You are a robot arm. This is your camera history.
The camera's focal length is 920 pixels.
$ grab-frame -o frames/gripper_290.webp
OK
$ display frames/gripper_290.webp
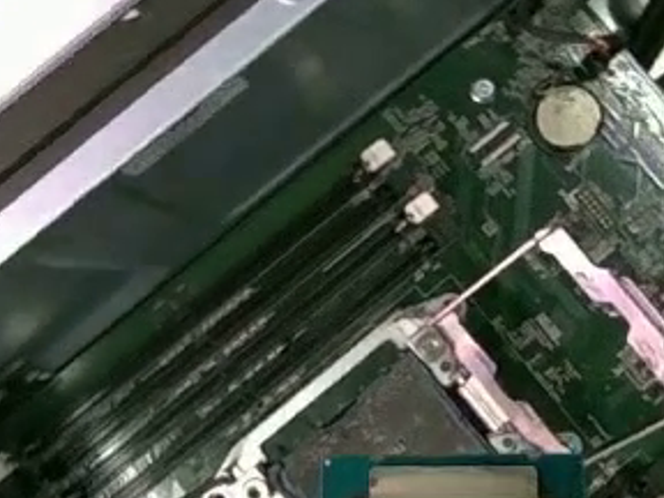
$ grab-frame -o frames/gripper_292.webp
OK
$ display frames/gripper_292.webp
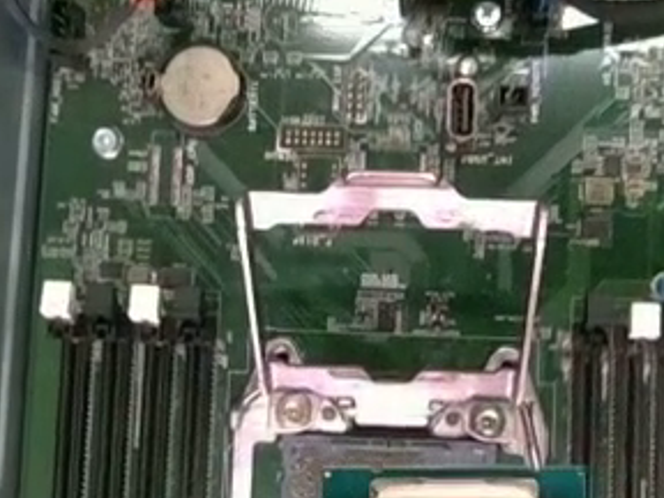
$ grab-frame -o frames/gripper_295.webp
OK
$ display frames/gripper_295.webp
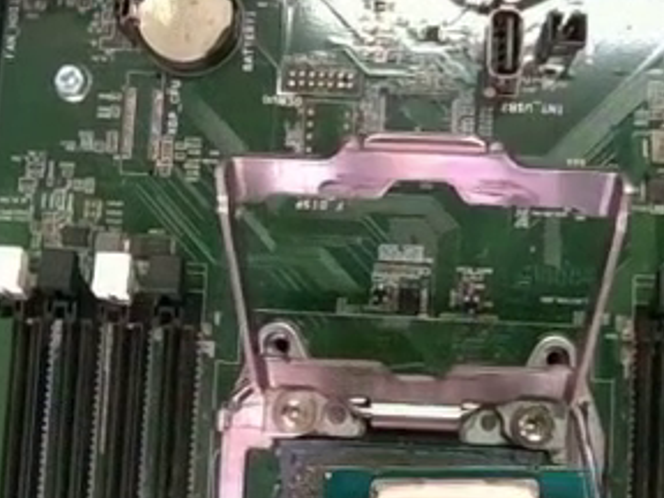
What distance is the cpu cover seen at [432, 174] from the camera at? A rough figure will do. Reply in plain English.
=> By my estimate, the cpu cover seen at [432, 174] is 19 cm from the camera.
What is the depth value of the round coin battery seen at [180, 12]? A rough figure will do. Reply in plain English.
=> The round coin battery seen at [180, 12] is at a depth of 19 cm.
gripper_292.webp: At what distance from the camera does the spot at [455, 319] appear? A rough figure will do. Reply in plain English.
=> The z-distance from the camera to the spot at [455, 319] is 22 cm.
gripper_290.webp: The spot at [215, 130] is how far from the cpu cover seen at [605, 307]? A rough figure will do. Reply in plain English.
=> Measured in 3D, the distance from the cpu cover seen at [605, 307] to the spot at [215, 130] is 14 cm.
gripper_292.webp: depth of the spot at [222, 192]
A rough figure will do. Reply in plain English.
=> The spot at [222, 192] sits 23 cm from the camera.
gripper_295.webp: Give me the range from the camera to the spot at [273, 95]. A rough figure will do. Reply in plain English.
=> The scene depth at the spot at [273, 95] is 19 cm.
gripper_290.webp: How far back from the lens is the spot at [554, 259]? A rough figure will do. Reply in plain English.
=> The scene depth at the spot at [554, 259] is 28 cm.
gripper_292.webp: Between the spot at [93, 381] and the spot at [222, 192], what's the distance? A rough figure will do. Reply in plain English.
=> Straight-line distance, the spot at [93, 381] to the spot at [222, 192]: 6 cm.
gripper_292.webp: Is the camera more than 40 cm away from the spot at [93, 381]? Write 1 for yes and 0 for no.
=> 0
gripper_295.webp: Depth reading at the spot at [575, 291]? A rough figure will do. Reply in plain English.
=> The spot at [575, 291] has a depth from the camera of 18 cm.
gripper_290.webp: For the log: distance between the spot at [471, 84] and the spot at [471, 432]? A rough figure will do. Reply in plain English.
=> distance from the spot at [471, 84] to the spot at [471, 432] is roughly 11 cm
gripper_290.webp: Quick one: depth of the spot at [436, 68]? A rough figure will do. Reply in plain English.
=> The range from the camera to the spot at [436, 68] is 29 cm.
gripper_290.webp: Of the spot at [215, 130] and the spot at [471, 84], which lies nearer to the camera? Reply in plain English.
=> Weighing the spot at [215, 130] against the spot at [471, 84] for camera distance, the nearer is the spot at [215, 130].
